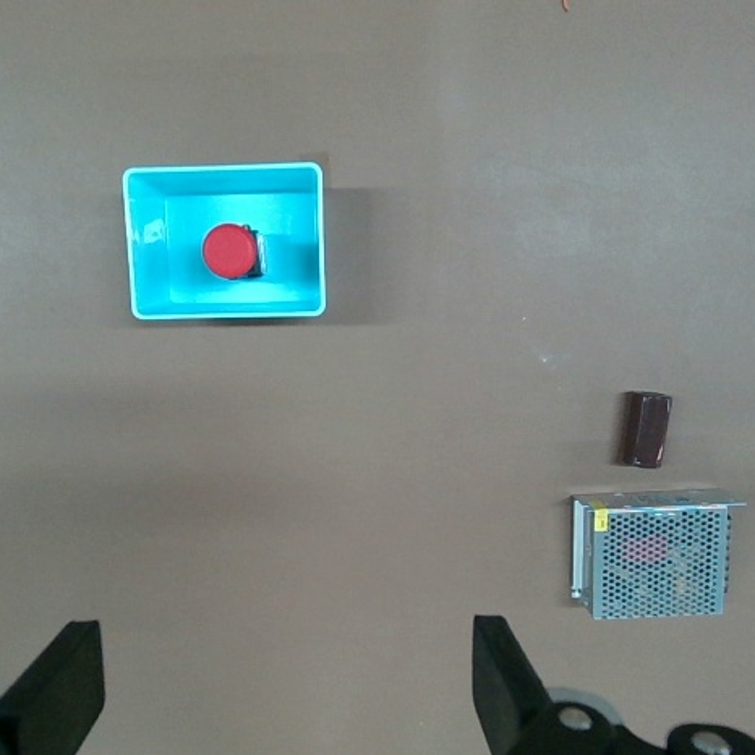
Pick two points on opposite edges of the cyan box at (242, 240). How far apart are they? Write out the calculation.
True size ≈ 15.5 cm
Endpoints: (129, 242), (323, 239)
Size in pixels = sqrt((323 - 129)^2 + (242 - 239)^2) = 194 px
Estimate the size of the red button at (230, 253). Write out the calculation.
True size ≈ 3.7 cm
Endpoints: (230, 224), (230, 277)
Size in pixels = 277 - 224 = 53 px
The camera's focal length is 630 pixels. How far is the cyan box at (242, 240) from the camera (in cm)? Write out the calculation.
Depth = focal length * true size / size in pixels = 630 * 15.5 / 194 = 50.3 cm
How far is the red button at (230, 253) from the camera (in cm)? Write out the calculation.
Depth = focal length * true size / size in pixels = 630 * 3.7 / 53 = 44.0 cm
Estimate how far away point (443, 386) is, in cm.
53.8
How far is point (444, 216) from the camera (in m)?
0.514
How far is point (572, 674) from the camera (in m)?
0.581
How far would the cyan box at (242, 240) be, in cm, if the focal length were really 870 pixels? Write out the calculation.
Depth = focal length * true size / size in pixels = 870 * 15.5 / 194 = 69.5 cm
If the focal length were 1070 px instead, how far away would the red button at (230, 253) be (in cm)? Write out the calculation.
Depth = focal length * true size / size in pixels = 1070 * 3.7 / 53 = 74.7 cm
